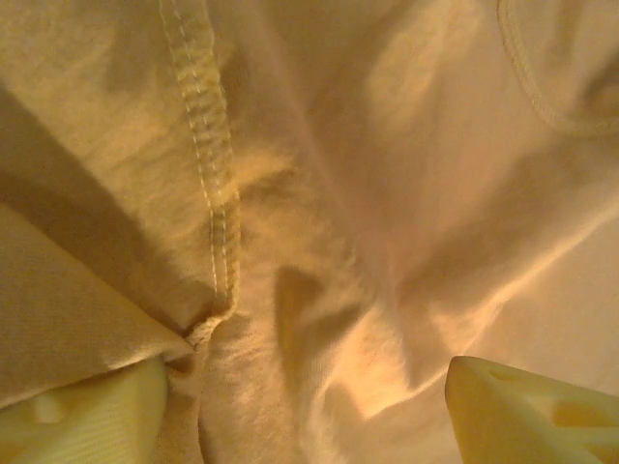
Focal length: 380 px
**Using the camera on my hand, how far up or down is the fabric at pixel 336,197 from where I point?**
Up by 1.3 in.

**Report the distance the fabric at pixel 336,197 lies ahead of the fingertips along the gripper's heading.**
1.5 in.

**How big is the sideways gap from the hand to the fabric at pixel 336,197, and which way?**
Right by 0.3 in.

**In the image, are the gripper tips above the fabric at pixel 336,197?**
No.

